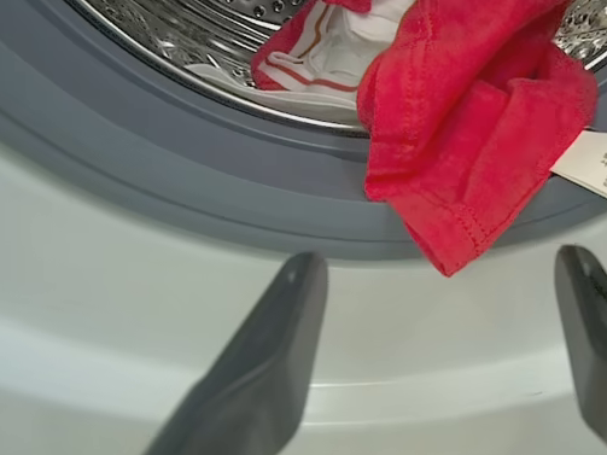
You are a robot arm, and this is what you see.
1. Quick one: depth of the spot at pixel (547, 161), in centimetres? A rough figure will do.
It's roughly 17 centimetres from the lens.
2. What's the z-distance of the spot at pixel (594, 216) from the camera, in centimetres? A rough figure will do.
Depth: 19 centimetres.
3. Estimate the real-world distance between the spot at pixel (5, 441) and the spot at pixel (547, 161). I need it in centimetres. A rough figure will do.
Approximately 20 centimetres.
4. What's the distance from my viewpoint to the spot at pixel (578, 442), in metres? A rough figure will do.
It's 0.25 metres away.
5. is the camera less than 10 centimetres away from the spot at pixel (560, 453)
no
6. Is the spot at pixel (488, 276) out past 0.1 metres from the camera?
yes
